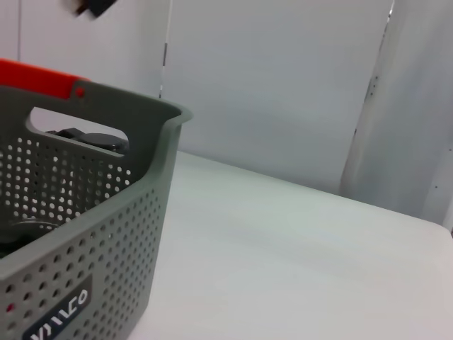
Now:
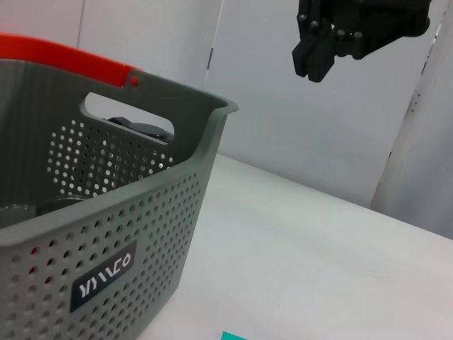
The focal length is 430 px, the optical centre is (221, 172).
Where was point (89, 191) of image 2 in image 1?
[45, 211]
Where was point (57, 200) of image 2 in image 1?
[10, 226]
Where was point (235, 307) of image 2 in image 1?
[209, 317]
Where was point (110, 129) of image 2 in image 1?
[59, 145]
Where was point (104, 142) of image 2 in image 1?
[55, 159]
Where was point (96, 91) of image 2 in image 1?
[41, 106]
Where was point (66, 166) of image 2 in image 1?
[17, 186]
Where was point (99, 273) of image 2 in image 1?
[52, 318]
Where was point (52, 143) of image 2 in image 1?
[1, 164]
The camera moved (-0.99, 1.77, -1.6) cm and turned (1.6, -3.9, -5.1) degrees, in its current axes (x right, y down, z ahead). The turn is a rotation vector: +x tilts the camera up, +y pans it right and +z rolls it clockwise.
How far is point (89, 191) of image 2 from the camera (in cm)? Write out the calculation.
In image 1: (45, 211)
Lens distortion: small
Corrected for the turn = (45, 211) rotated by (-1.6, 3.9, 5.1) degrees = (75, 208)
Disparity in y = 208 - 191 = 17 px
Pixels from centre = 208 - 172 = 36 px
Depth = (focal length * move down - pixels from centre * move ahead) / disparity = (430 * 1.77 - 36 * (-1.6)) / 17 = (761.1 - (-57.6)) / 17 = 818.7 / 17 = 48.2 cm
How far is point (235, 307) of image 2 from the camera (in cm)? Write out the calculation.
In image 1: (209, 317)
Lens distortion: small
Corrected for the turn = (209, 317) rotated by (-1.6, 3.9, 5.1) degrees = (225, 330)
Disparity in y = 330 - 307 = 23 px
Pixels from centre = 330 - 172 = 158 px
Depth = (focal length * move down - pixels from centre * move ahead) / disparity = (430 * 1.77 - 158 * (-1.6)) / 23 = (761.1 - (-252.8)) / 23 = 1013.9 / 23 = 44.1 cm
